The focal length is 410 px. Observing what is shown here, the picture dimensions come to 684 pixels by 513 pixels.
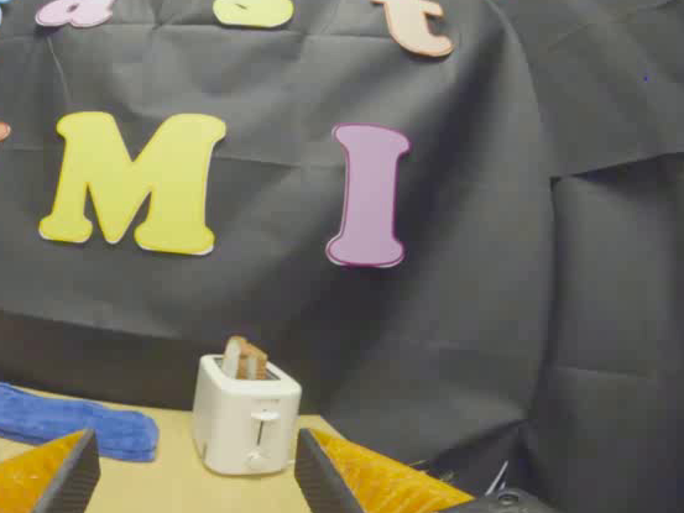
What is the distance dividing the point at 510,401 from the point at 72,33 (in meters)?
1.391

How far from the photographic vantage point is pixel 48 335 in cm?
60.7

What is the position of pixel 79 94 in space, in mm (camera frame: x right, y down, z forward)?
(-553, -431, 682)

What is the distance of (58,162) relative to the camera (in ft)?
2.147

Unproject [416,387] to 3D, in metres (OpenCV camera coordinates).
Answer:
(0.158, 0.277, 0.726)

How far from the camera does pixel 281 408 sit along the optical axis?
49.1cm

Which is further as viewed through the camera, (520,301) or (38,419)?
(520,301)

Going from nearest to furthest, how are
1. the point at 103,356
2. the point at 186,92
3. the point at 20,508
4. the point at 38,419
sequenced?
the point at 20,508
the point at 38,419
the point at 103,356
the point at 186,92

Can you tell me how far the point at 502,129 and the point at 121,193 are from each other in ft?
2.703

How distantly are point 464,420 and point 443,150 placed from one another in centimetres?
59.6

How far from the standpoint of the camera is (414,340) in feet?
2.409

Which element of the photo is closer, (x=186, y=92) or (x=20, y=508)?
(x=20, y=508)

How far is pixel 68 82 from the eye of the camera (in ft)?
2.225

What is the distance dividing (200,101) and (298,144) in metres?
0.234

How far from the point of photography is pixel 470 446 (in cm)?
68.1

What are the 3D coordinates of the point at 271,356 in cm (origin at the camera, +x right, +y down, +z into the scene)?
(-12.6, 21.5, 72.5)

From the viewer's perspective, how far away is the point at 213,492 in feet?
1.383

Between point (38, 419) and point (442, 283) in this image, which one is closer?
point (38, 419)

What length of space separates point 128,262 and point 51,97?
0.509 m

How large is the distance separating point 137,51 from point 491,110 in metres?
0.826

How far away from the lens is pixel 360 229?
721 mm

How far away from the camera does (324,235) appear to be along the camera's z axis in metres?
0.727

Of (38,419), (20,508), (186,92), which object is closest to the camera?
(20,508)
